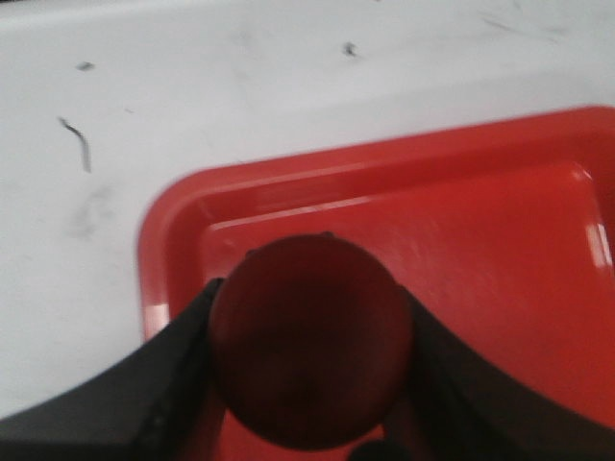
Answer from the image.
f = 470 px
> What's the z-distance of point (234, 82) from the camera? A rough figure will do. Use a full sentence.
The camera's distance to point (234, 82) comes out to 10 inches.
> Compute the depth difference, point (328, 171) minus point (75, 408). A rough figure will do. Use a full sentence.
Taking point (75, 408) as the reference, point (328, 171) is farther away by 6 inches.
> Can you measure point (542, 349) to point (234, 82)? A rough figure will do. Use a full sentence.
Going straight from point (542, 349) to point (234, 82) covers 9 inches.
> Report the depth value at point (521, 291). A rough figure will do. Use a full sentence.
Point (521, 291) lies at roughly 10 inches from the camera.
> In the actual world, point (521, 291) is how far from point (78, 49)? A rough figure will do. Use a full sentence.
Point (78, 49) lies at a distance from point (521, 291) of about 11 inches.
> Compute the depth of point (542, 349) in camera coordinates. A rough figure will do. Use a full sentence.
From the look of it, point (542, 349) is 10 inches from the camera.
